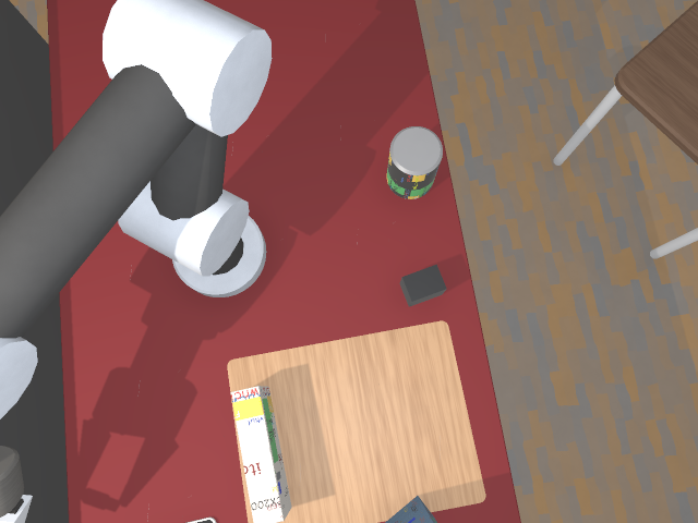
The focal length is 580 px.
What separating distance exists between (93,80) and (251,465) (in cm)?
67.5

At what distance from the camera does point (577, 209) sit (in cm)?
169.3

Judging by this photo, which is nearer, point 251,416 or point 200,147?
point 200,147

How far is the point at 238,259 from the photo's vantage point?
85.1cm

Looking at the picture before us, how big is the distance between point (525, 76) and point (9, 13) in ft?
4.511

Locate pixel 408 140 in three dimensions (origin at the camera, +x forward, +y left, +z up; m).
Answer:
(0.816, -0.083, 0.170)

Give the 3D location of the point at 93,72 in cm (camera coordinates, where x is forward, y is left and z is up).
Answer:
(97.1, 42.6, 31.5)

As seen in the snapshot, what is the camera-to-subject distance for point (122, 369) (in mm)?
862

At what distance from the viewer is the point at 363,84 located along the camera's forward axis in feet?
3.140

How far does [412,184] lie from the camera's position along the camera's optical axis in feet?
2.770

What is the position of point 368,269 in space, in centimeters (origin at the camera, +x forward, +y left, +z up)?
(88.8, -2.9, -1.2)

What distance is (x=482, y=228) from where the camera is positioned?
1685 mm

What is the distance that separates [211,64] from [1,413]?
0.392 meters

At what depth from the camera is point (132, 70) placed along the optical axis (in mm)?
512

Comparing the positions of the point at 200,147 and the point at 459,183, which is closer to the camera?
the point at 200,147

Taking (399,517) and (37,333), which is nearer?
(399,517)

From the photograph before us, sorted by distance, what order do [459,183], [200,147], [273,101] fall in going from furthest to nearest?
[459,183]
[273,101]
[200,147]

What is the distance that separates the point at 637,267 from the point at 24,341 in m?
1.577

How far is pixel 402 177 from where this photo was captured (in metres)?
0.827

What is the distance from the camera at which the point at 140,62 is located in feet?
1.669

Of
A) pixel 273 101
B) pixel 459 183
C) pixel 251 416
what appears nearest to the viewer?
pixel 251 416

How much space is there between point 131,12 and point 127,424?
58.2 cm

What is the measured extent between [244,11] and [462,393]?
0.721m
